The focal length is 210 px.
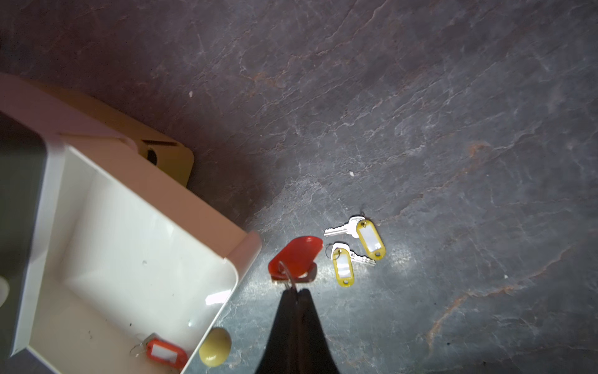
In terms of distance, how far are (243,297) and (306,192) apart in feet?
0.560

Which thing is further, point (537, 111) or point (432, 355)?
point (432, 355)

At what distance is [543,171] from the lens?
213mm

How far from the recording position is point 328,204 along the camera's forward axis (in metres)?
0.261

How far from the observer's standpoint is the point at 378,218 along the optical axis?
9.88 inches

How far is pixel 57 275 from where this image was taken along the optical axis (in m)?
0.246

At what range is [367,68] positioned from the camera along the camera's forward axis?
235mm

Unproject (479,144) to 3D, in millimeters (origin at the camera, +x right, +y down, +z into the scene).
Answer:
(195, -38, 221)

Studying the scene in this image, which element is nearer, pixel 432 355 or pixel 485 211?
pixel 485 211

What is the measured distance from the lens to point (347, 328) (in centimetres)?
27.4

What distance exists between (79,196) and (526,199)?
0.453 m

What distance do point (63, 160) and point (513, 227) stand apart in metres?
0.422

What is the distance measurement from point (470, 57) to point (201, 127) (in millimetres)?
320

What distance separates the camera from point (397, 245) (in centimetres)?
25.0

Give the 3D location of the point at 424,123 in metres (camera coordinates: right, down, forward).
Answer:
(0.142, -0.061, 0.230)

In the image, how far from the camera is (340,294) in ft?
0.888

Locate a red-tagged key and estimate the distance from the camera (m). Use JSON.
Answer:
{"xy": [165, 353], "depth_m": 0.237}

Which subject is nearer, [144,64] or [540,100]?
[540,100]
